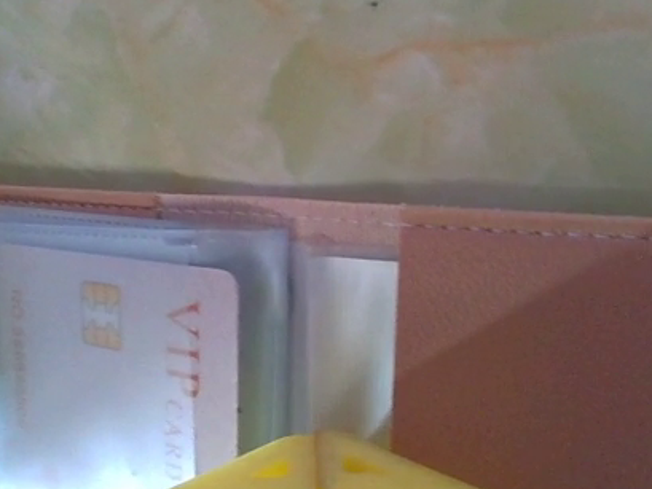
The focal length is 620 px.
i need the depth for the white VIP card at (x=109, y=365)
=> 0.112 meters
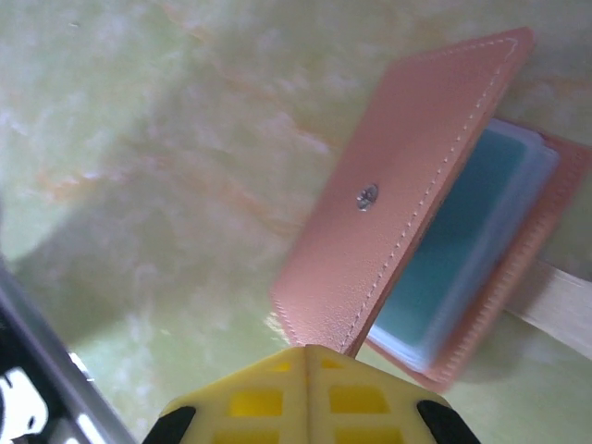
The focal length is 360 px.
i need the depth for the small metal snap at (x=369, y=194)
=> 0.124 meters
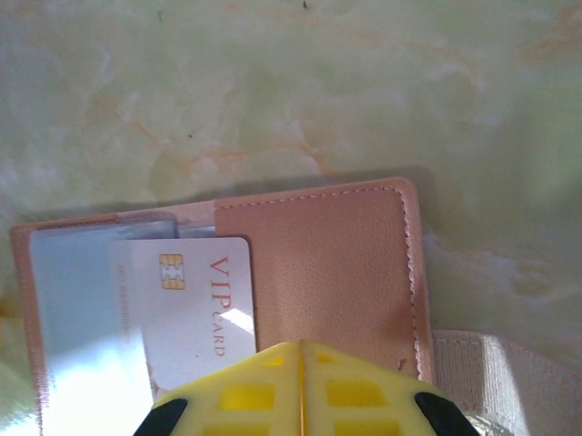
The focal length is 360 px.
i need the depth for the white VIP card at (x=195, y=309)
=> 0.120 meters
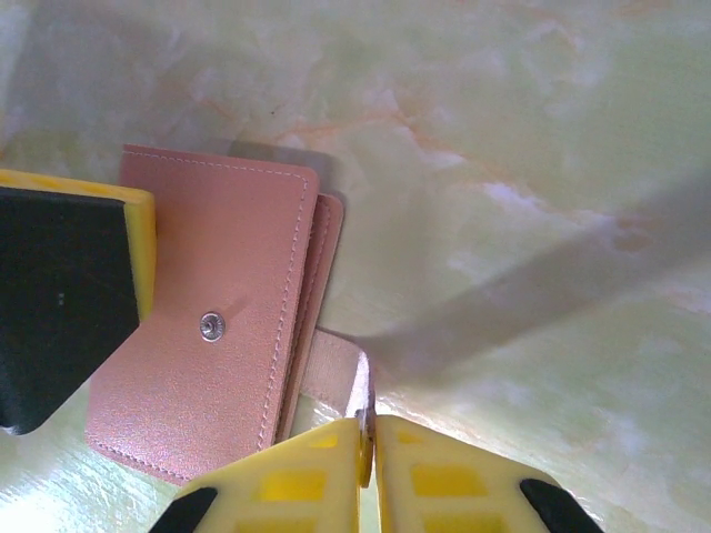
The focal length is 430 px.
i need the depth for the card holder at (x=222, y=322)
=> 0.139 meters
